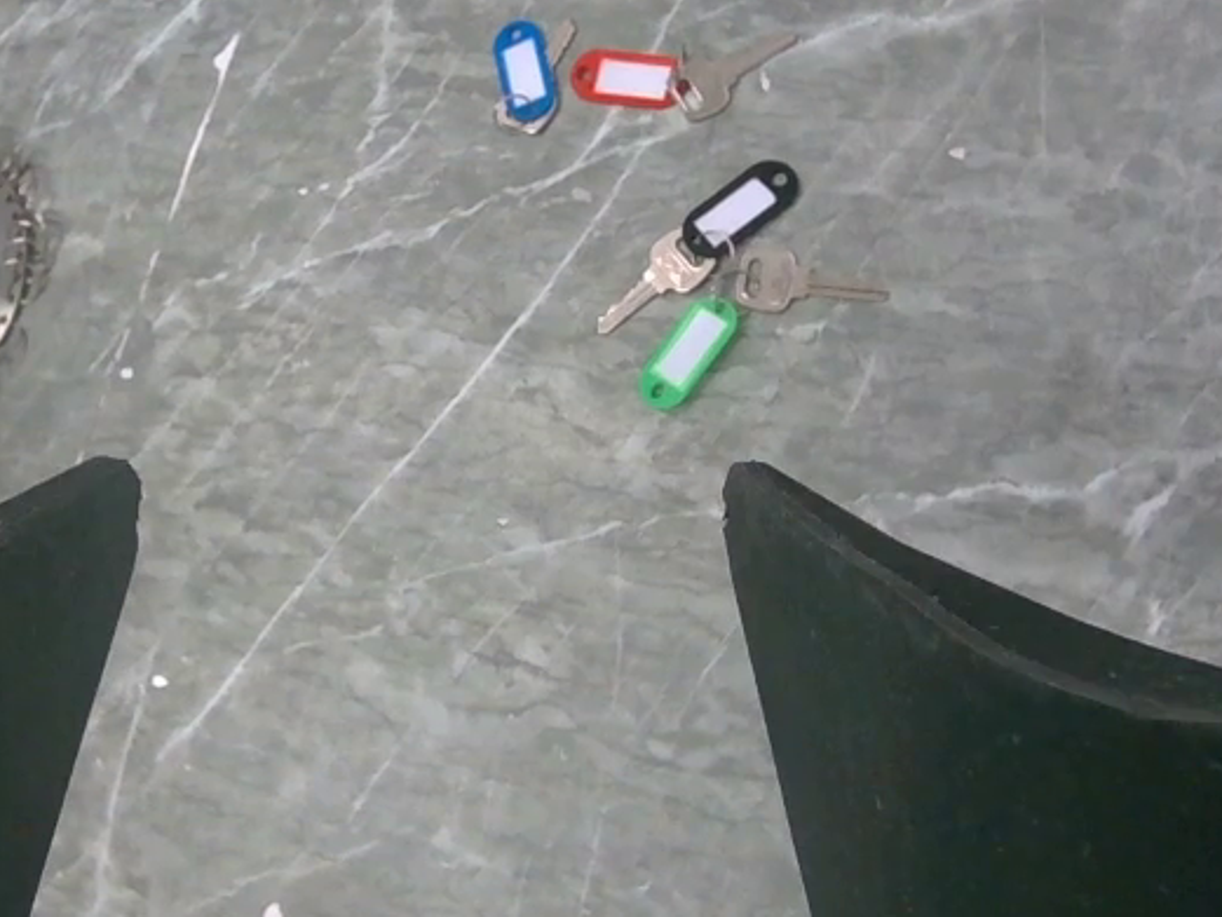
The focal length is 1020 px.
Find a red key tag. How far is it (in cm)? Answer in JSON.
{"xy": [622, 78], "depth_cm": 42.3}
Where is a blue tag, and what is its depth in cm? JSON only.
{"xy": [524, 71], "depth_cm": 43.9}
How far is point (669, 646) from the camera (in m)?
0.371
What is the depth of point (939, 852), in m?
0.081
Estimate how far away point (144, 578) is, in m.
0.458
